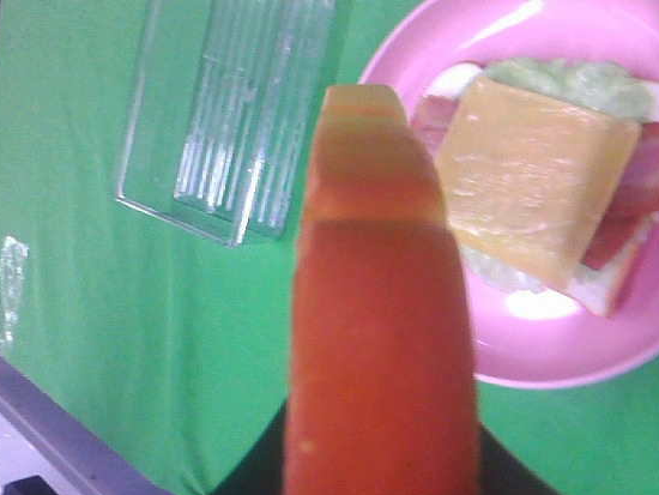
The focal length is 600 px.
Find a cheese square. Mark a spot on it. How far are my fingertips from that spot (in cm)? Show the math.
Where the fingertips would meet: pixel (357, 422), depth ≈ 12.0 cm
Cheese square: pixel (530, 164), depth ≈ 28.0 cm
Forward = object depth − fingertip depth = 28.0 − 12.0 = 16.0 cm
Right of the fingertips ≈ 8.1 cm
Down from the fingertips ≈ -7.9 cm
Straight-line distance = √(forward² + right² + down²) = √(16.0² + 8.1² + (-7.9)²) = 19.6 cm
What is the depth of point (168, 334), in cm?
47.3
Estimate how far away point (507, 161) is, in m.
0.285
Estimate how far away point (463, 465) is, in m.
0.062
